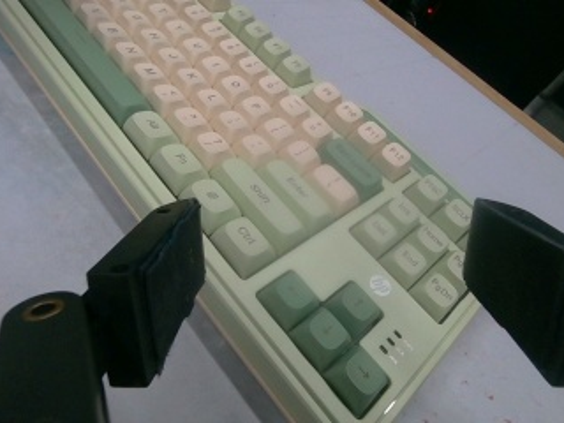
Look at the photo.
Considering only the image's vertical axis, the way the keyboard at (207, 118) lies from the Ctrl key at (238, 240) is up.
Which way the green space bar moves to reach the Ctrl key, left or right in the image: right.
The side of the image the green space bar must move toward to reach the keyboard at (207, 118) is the right.
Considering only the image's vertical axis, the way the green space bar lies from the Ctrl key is up.
